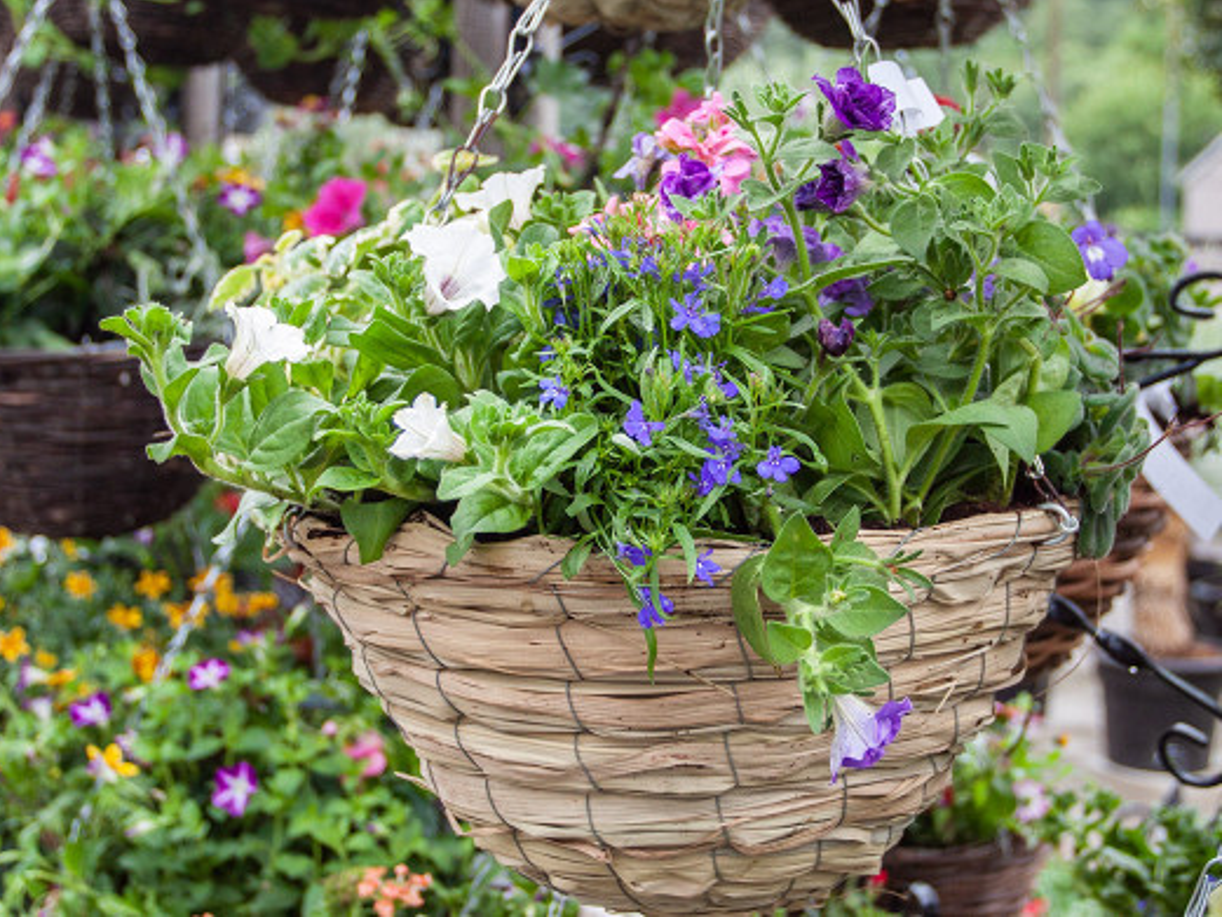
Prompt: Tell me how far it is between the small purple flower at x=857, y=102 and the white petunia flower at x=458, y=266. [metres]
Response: 0.225 m

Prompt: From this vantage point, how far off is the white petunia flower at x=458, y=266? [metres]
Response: 1.065 m

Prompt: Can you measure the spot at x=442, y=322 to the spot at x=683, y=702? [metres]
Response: 0.241 m

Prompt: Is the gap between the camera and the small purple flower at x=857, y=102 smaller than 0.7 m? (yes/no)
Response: no

